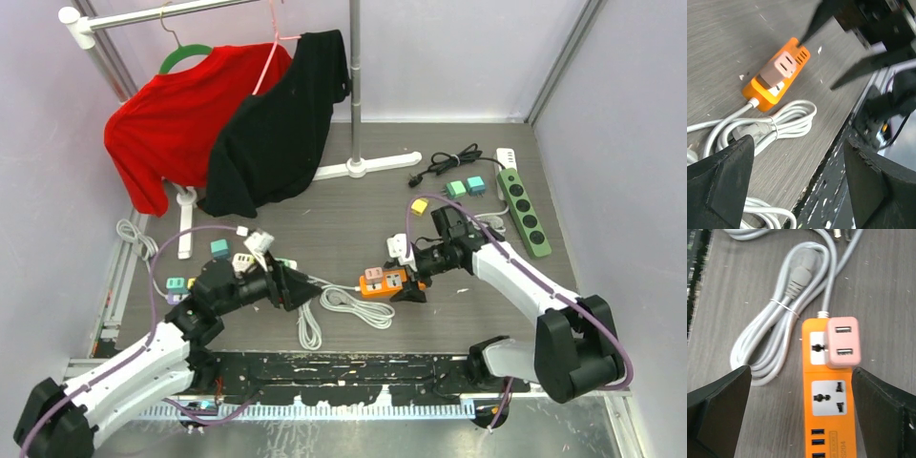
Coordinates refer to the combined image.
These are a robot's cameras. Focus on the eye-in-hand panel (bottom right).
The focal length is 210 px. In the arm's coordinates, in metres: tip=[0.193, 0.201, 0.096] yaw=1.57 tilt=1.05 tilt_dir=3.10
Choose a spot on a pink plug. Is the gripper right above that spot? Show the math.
Pink plug: pixel (844, 342)
Spot straight below the gripper: (794, 374)
Error right in the image ≈ 0.036 m
Error up in the image ≈ 0.023 m
Image right, in the arm's axes = (cos(yaw), sin(yaw)) = (cos(1.57), sin(1.57)) = (0.001, 1.000)
Image up, in the arm's axes = (-sin(yaw), cos(yaw)) = (-1.000, 0.001)
Move = error right · image right + error up · image up = 0.036 · (0.001, 1.000) + 0.023 · (-1.000, 0.001) = (-0.023, 0.036) m
Target = tip + move = (0.193, 0.201) + (-0.023, 0.036) = (0.170, 0.237) m
Length of the move = √((-0.023)² + 0.036²) = 0.043 m
Lined up (within 0.02 m)? 0.043 ≥ 0.02, so no
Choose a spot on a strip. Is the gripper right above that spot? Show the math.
Strip: pixel (828, 415)
Spot straight below the gripper: (794, 374)
Error right in the image ≈ 0.032 m
Error up in the image ≈ -0.039 m
Image right, in the arm's axes = (cos(yaw), sin(yaw)) = (cos(1.57), sin(1.57)) = (0.001, 1.000)
Image up, in the arm's axes = (-sin(yaw), cos(yaw)) = (-1.000, 0.001)
Move = error right · image right + error up · image up = 0.032 · (0.001, 1.000) + (-0.039) · (-1.000, 0.001) = (0.039, 0.032) m
Target = tip + move = (0.193, 0.201) + (0.039, 0.032) = (0.232, 0.233) m
Length of the move = √(0.039² + 0.032²) = 0.050 m
Lined up (within 0.02 m)? 0.050 ≥ 0.02, so no
